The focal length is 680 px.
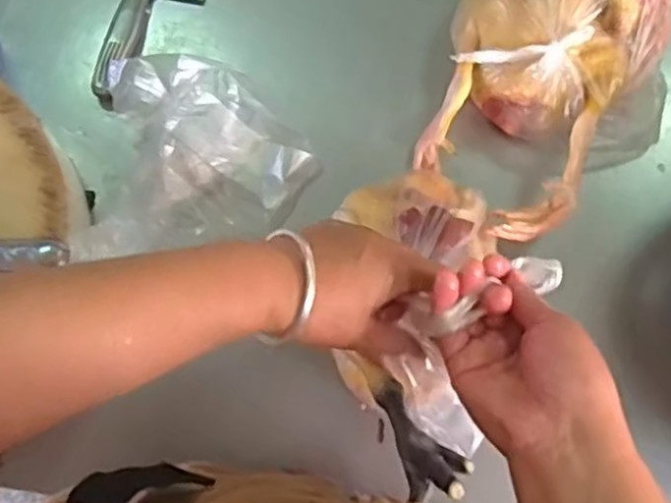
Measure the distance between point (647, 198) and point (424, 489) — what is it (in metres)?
0.41

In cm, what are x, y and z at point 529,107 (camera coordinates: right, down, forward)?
(16.7, -12.9, 59.5)

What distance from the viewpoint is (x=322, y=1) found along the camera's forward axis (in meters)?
0.68

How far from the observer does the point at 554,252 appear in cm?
62.7

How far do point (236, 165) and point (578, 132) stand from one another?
11.63 inches

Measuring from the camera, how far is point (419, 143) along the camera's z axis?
0.62 metres

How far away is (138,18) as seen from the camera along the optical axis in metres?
0.66

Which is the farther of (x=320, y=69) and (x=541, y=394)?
(x=320, y=69)

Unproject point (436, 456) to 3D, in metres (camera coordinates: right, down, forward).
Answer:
(0.045, 0.090, 0.339)

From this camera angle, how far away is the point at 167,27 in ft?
2.17

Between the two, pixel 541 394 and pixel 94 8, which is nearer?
pixel 541 394

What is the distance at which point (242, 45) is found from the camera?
0.67 meters

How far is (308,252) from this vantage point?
0.41 m

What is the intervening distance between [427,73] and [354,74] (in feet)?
0.24

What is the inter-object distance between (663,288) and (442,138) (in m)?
0.26

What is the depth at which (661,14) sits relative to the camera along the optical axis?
0.61 m

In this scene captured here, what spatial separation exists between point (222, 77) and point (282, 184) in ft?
0.38

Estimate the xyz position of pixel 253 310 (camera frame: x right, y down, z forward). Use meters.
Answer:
(-0.047, 0.030, 0.392)

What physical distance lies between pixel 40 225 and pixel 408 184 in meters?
0.30

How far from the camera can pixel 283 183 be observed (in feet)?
2.00
